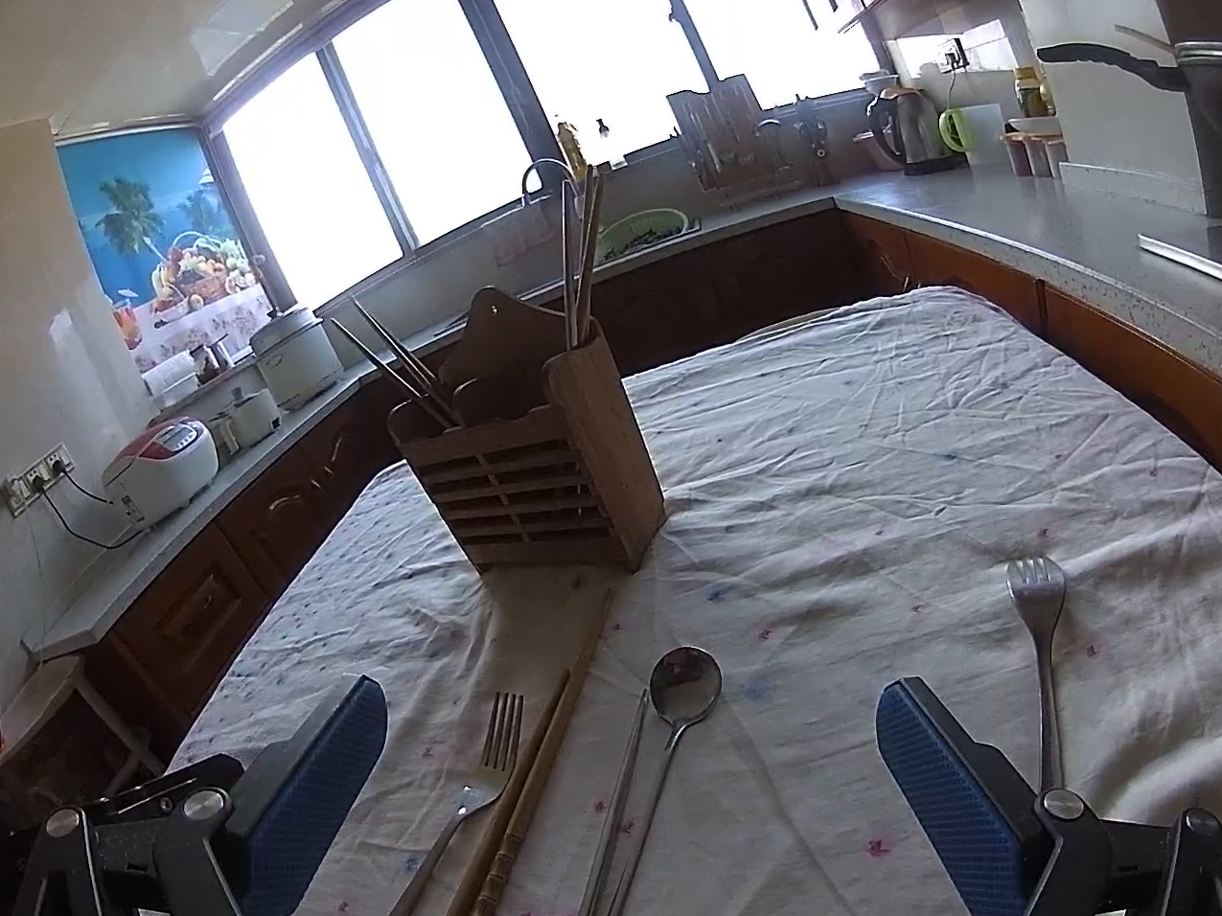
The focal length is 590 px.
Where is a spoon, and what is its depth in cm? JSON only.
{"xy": [687, 678], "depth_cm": 25.8}
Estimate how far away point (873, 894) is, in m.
0.152
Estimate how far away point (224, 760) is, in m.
0.169
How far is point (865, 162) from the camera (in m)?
1.511
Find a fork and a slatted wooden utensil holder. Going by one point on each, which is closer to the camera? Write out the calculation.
Fork: pixel (500, 747), depth ~ 27.6 cm
Slatted wooden utensil holder: pixel (559, 484), depth ~ 35.0 cm
Compare the depths: 27.6 < 35.0
Answer: fork
